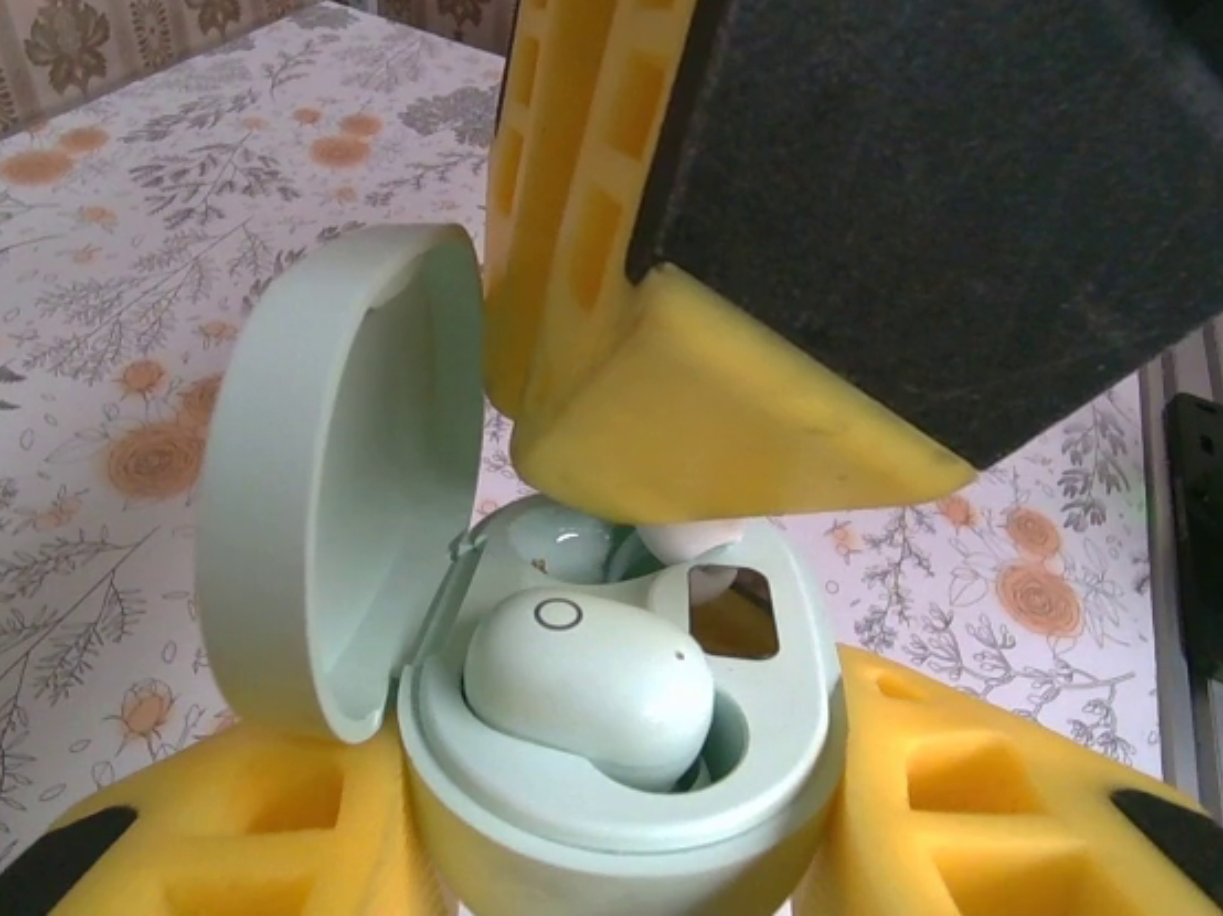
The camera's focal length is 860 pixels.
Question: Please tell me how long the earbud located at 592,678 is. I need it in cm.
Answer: 2.0

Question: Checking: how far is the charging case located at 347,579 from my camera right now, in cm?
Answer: 7.4

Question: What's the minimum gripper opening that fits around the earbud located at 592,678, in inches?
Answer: 0.5

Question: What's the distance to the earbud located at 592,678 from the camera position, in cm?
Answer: 6.5

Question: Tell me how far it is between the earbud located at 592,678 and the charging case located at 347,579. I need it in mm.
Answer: 23

